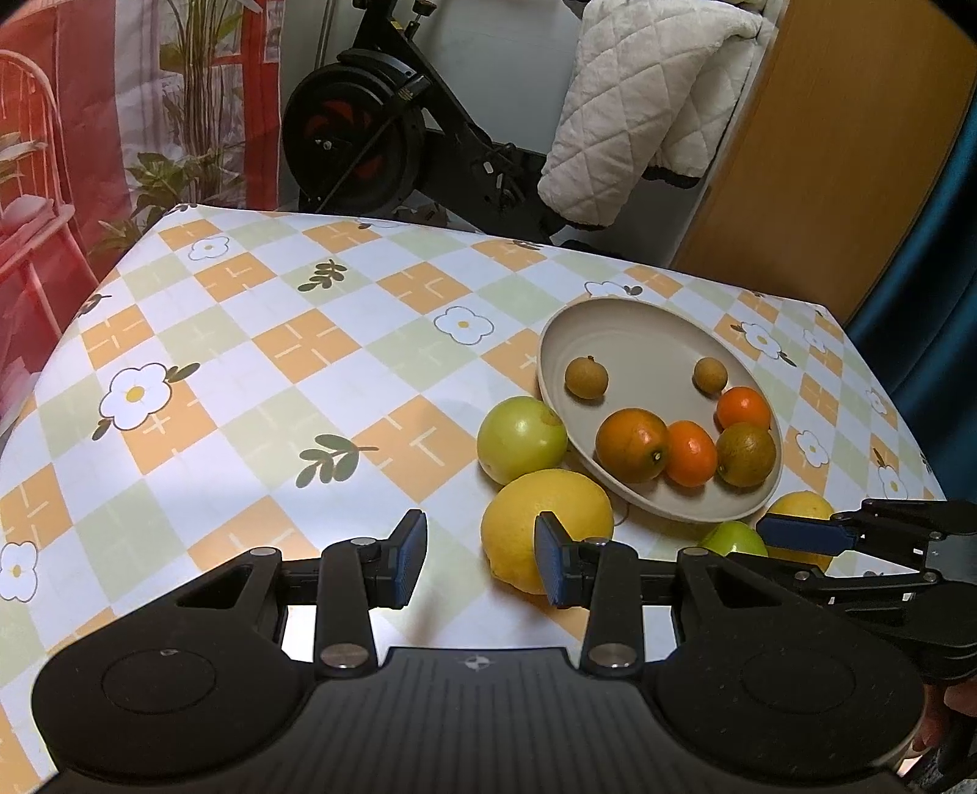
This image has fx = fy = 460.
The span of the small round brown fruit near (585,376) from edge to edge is 2.9cm.
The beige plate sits 35.0cm from the camera.
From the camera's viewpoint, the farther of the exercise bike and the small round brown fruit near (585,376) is the exercise bike.
